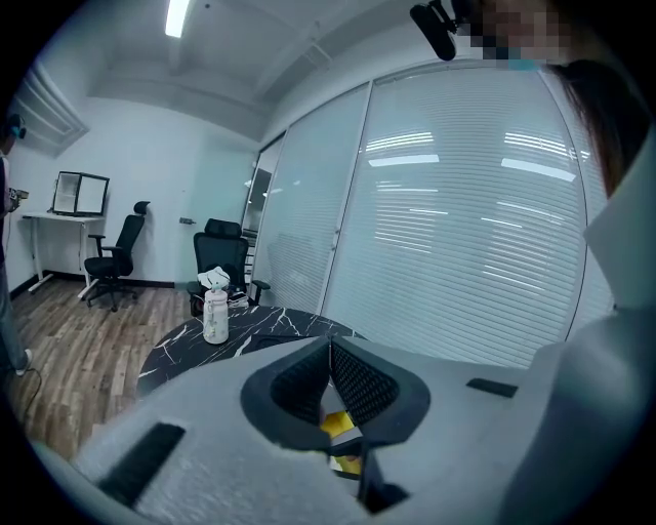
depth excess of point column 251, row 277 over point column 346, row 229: 83 cm
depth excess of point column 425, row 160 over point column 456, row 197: 8 cm
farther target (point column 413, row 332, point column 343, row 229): point column 343, row 229
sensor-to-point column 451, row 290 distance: 48 cm
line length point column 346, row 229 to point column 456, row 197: 53 cm
